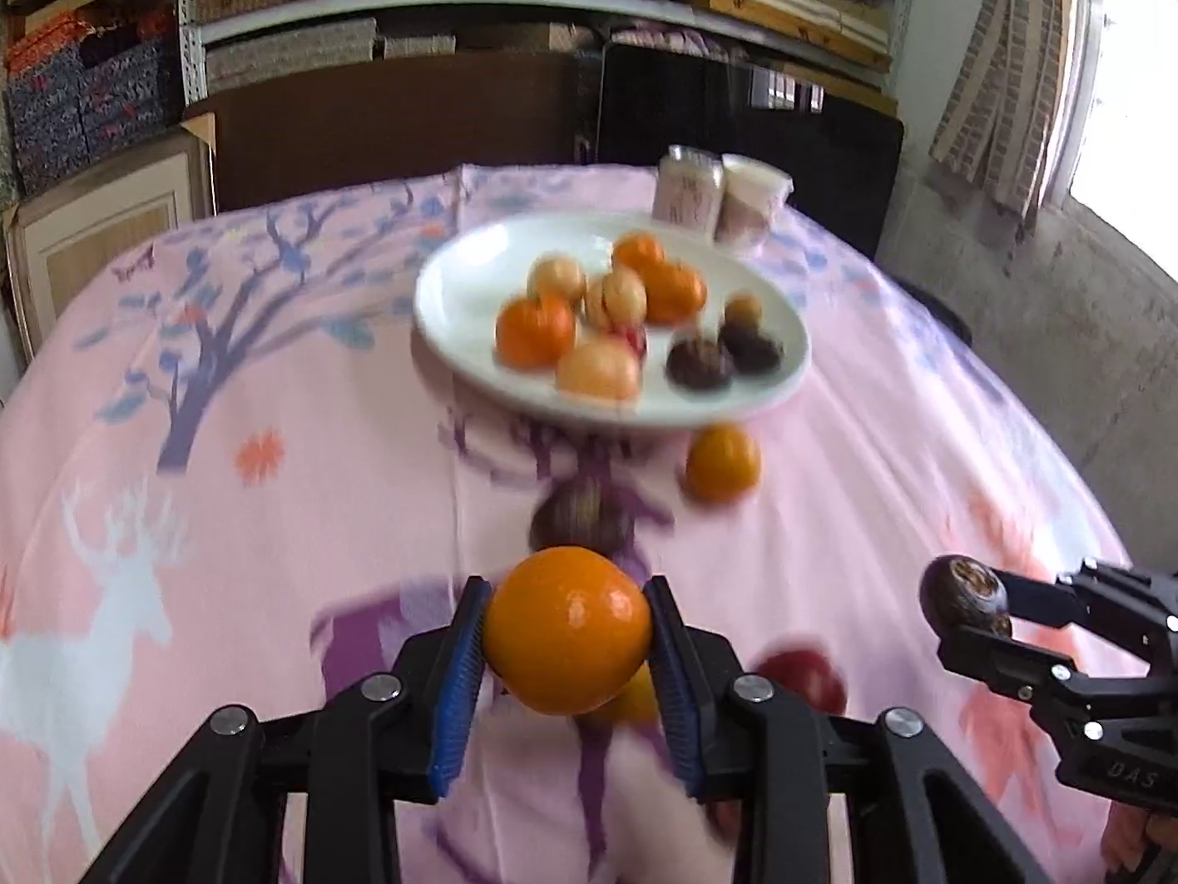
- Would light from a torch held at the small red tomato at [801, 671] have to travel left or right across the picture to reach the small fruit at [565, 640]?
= left
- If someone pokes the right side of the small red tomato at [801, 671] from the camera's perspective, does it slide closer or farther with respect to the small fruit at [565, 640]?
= closer
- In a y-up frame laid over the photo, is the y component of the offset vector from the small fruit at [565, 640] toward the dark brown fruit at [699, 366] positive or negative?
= positive
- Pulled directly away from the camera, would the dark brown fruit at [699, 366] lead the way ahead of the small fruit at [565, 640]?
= yes
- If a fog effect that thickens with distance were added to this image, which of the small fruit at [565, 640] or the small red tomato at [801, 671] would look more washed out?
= the small red tomato
